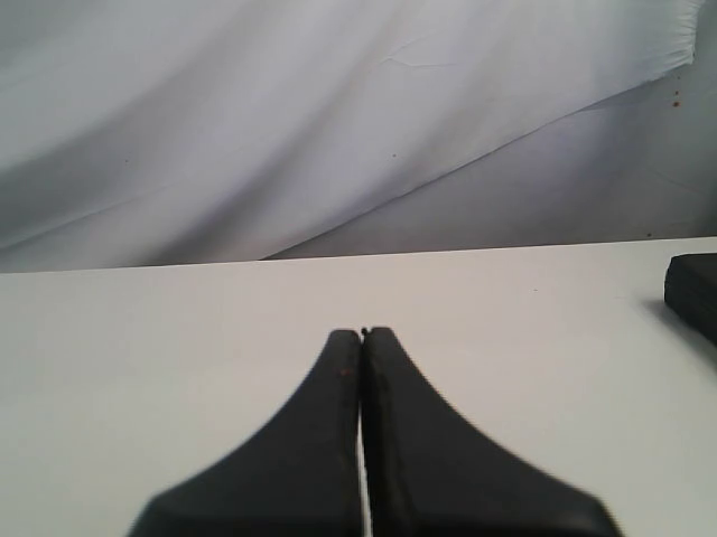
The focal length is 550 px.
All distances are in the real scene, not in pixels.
How far is the spot at pixel (203, 229) to the spot at pixel (566, 169)? Use a full sentence.
The Euclidean distance from the spot at pixel (203, 229) to the spot at pixel (566, 169) measures 26.2 in.
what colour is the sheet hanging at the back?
white or pale grey
Can you tell if the point located at (695, 293) is more than 43 in away from the camera?
No
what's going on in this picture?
a dark two-fingered gripper points out over a mostly bare pale table, with a black object at the right edge and a draped sheet hanging behind.
Quick one: depth of the spot at pixel (294, 375)? Use a full sentence.
From where the picture was taken, the spot at pixel (294, 375) is about 19.2 in away.
